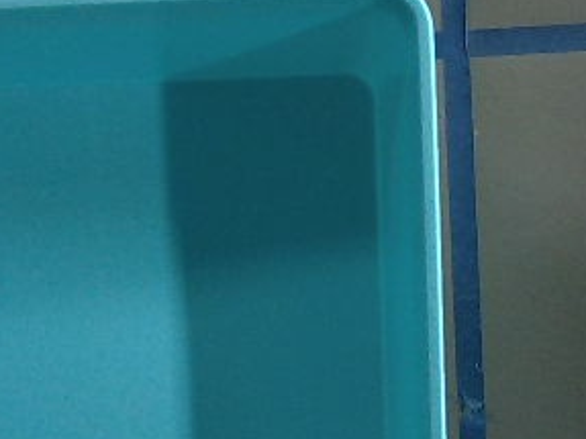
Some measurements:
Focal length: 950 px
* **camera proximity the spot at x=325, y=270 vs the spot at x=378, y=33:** the spot at x=378, y=33
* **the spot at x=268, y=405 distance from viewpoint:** 35.6 cm
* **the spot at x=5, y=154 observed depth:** 35.9 cm
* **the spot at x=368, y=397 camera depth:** 35.4 cm
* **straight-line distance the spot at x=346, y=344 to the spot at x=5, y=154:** 14.6 cm
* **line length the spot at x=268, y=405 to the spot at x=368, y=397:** 3.8 cm
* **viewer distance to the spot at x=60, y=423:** 35.9 cm
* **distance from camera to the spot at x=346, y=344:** 35.4 cm
